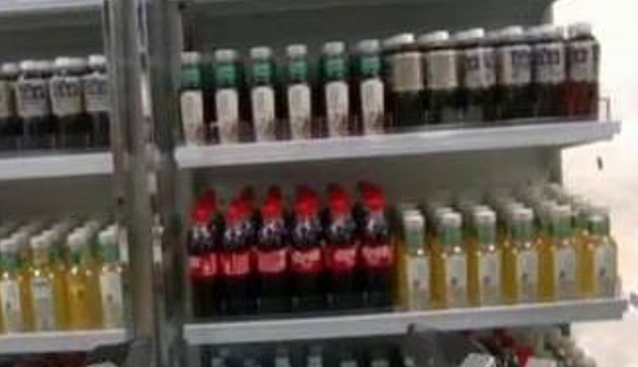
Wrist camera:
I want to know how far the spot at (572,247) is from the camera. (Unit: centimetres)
133.1 cm, roughly.
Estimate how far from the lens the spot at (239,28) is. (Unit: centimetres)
About 158.2 cm from the camera.
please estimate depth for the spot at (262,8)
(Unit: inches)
Close to 59.4 in.
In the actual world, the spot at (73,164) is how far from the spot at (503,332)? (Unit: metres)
Around 1.000 m.
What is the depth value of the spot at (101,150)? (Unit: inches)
That's 51.0 in.
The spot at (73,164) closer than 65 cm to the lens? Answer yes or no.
no
